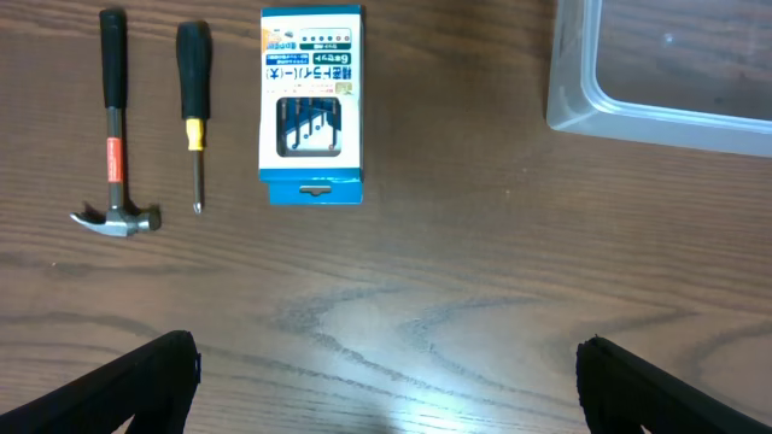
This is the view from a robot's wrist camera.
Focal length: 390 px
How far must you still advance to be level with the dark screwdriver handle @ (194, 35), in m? 0.267 m
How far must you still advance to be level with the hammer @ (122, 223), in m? 0.202 m
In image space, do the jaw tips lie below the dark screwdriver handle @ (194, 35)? Yes
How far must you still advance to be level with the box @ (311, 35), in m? 0.250 m
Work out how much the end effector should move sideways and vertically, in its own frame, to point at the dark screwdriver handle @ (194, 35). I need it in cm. Left by 15.3 cm, up by 6.6 cm
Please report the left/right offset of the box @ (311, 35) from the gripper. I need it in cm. Left by 5.7 cm
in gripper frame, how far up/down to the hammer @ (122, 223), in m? Down by 0.067 m
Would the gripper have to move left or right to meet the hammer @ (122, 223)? Left
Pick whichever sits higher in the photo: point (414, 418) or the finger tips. The finger tips
